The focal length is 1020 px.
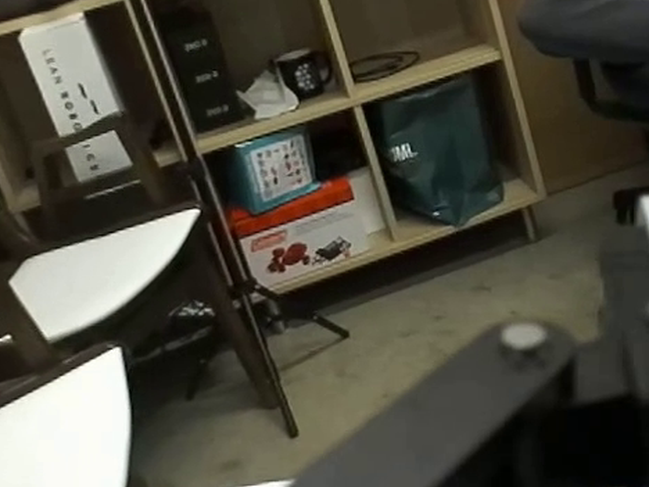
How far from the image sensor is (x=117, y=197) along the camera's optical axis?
2023mm

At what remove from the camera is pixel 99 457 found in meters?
1.211

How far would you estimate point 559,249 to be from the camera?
2257 mm

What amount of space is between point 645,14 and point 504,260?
2.927 ft

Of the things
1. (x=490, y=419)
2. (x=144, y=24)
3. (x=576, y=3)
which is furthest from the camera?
(x=144, y=24)

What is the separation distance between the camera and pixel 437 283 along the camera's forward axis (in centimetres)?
231.3

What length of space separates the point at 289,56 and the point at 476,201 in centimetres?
50.5

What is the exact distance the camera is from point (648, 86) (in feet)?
5.436

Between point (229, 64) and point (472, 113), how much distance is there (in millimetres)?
524

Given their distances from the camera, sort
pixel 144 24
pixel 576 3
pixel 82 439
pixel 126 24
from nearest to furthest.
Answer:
pixel 82 439
pixel 576 3
pixel 144 24
pixel 126 24

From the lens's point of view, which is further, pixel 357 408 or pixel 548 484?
pixel 357 408

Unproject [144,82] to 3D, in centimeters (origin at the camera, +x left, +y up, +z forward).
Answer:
(34.1, 31.8, 208.9)

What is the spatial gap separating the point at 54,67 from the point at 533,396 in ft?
6.287

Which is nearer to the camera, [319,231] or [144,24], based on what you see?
[144,24]

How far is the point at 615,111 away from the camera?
5.984 feet

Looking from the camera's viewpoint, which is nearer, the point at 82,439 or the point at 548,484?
the point at 548,484

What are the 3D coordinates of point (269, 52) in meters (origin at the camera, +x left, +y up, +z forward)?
(0.113, 0.411, 2.225)

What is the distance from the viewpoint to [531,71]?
224.2 cm

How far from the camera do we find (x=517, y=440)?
0.104 m

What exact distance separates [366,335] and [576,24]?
896mm

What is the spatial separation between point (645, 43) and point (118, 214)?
103.3cm

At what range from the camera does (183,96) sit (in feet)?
6.996

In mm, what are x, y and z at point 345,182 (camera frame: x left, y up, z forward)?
(-47, 129, 2169)
